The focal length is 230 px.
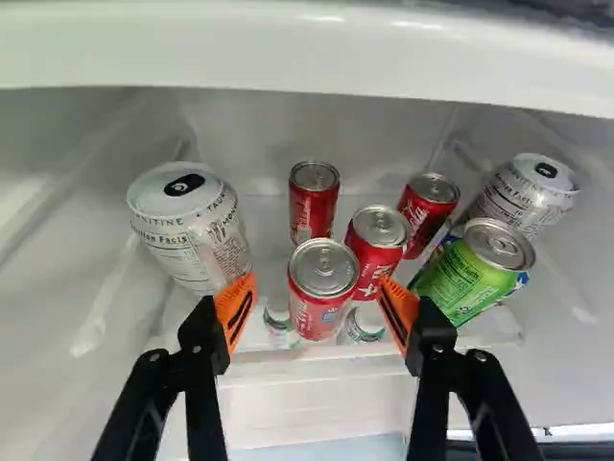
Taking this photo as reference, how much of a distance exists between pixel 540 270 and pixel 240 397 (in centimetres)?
57.6

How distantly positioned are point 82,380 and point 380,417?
549 millimetres

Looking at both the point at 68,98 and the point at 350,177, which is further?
the point at 350,177

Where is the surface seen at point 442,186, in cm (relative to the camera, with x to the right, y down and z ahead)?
(13.9, -5.8, 25.1)

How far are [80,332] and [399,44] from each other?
0.745 ft

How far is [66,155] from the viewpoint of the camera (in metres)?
0.14

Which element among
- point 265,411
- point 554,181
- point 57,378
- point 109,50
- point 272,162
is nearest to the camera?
point 109,50

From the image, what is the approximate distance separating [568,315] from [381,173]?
0.943 feet

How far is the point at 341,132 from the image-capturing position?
1.103ft

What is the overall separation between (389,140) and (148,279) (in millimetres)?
359

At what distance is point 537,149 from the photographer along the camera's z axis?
0.22 metres

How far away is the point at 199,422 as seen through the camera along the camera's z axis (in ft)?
0.28

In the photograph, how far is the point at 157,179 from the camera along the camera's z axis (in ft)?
0.48

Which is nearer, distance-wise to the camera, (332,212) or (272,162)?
(332,212)

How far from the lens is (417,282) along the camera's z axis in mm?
239

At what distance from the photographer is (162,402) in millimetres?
109

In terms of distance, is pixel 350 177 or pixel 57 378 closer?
pixel 57 378

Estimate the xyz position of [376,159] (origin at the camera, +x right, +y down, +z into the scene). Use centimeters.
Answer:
(9.8, -13.0, 37.3)

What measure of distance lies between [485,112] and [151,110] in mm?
393

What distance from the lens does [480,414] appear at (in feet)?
0.33

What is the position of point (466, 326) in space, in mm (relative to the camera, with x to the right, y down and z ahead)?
(169, 97, 255)

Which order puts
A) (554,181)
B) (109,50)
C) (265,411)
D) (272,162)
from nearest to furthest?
(109,50), (554,181), (272,162), (265,411)

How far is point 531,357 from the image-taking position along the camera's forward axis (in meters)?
0.24
